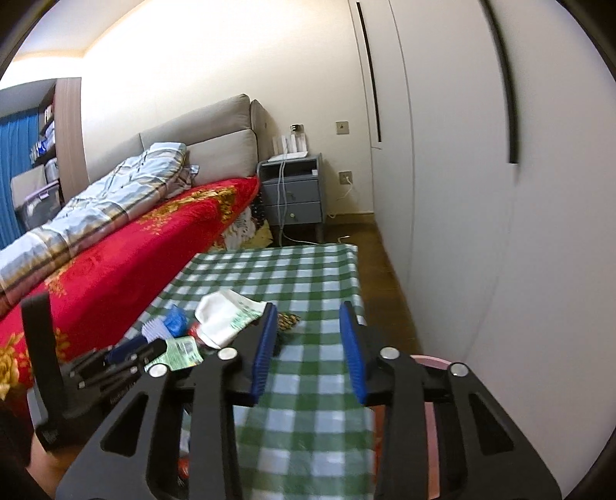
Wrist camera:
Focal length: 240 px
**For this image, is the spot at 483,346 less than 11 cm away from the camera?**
no

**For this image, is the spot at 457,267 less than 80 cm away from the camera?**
yes

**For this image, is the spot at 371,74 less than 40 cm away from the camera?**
no

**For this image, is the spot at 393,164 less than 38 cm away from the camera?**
no

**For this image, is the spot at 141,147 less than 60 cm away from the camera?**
no

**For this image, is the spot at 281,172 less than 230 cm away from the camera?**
yes

